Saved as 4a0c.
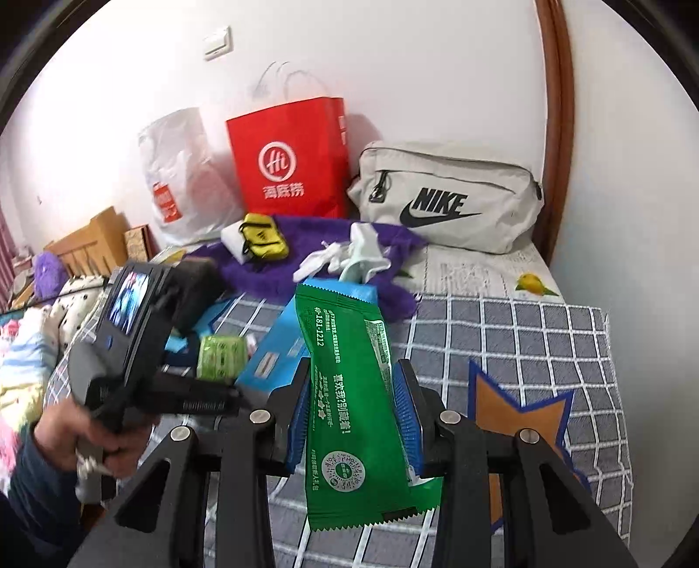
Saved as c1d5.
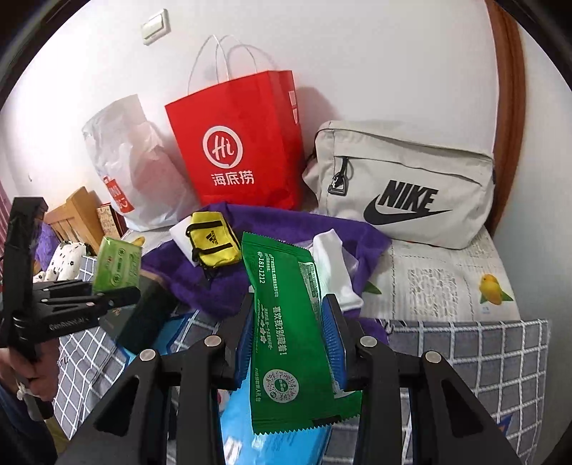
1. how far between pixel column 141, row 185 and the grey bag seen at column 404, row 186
49.2 cm
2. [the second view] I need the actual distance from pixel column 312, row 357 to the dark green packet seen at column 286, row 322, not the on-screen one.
2.3 cm
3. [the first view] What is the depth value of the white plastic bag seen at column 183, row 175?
44.3 cm
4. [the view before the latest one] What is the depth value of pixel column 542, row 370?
24.2 cm
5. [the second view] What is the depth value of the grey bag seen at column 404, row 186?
29.3 cm
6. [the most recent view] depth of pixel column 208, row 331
26.7 cm
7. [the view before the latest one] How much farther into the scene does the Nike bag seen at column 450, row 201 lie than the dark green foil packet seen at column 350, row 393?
31.3 cm
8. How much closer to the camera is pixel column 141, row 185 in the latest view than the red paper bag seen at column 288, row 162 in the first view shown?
10.2 cm
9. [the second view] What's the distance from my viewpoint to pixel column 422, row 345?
20.0 cm
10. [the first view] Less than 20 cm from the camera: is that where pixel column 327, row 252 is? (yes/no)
no
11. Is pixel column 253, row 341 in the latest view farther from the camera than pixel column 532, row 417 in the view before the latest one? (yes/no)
no
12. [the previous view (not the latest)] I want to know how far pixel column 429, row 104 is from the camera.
46.0 cm
